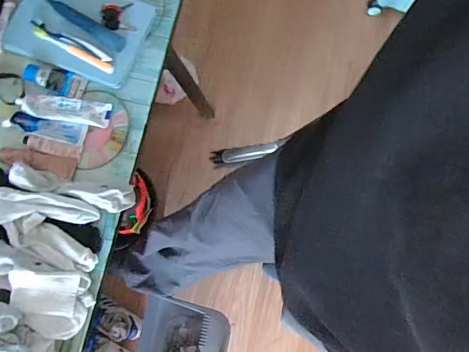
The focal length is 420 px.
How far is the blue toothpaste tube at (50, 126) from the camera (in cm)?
80.5
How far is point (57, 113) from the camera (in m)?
0.805
